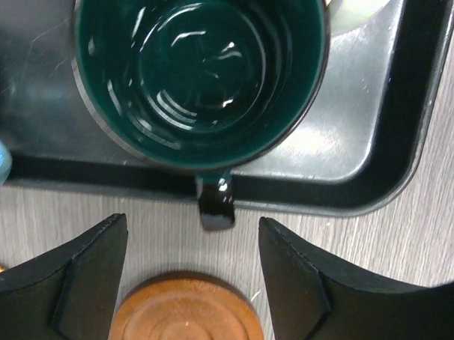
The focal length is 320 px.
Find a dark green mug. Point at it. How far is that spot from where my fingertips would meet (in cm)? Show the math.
Where the fingertips would meet: at (191, 220), depth ≈ 14.9 cm
Dark green mug: at (200, 70), depth ≈ 18.5 cm
Ahead = object depth - fingertip depth = 18.5 - 14.9 = 3.6 cm
Right of the fingertips ≈ 0.5 cm
Down from the fingertips ≈ -8.1 cm
Straight-line distance = √(ahead² + right² + down²) = √(3.6² + 0.5² + (-8.1)²) = 8.9 cm
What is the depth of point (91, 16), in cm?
11.2
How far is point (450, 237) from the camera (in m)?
0.213
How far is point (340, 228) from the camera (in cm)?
21.3
